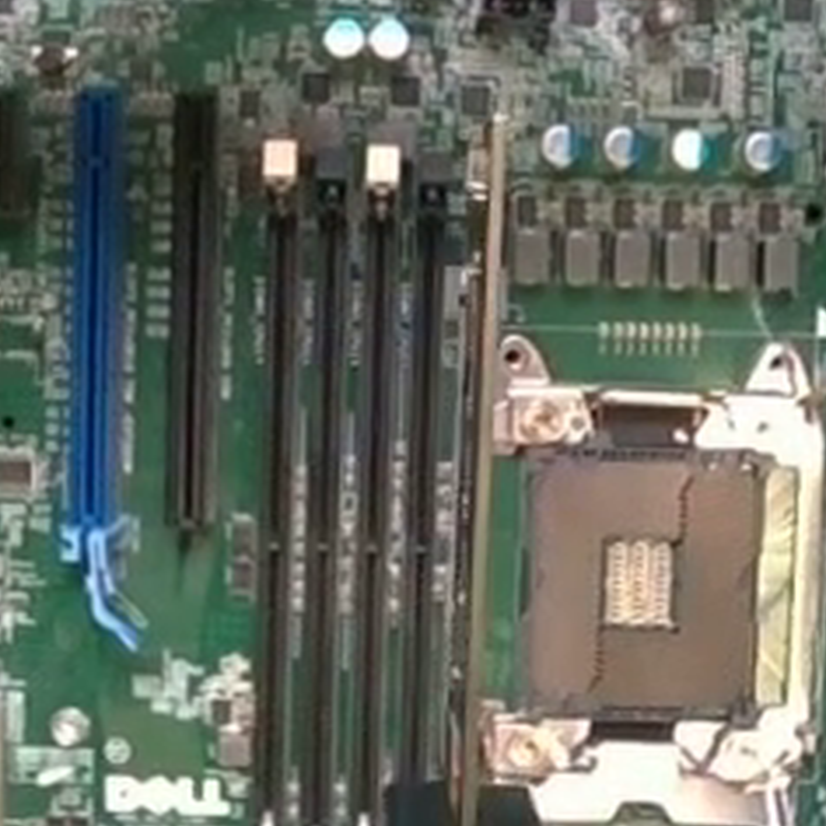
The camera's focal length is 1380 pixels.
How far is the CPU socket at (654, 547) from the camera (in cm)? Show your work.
Physical size ≈ 8.8 cm
Edges: (643, 810), (661, 394)
Apparent size = √((661 − 643)² + (810 − 394)²) = 416 px
Distance = focal length × physical size / apparent size = 1380 × 8.8 / 416 = 29.2 cm
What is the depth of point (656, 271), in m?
0.292
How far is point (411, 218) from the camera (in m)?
0.291
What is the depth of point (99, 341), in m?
0.287
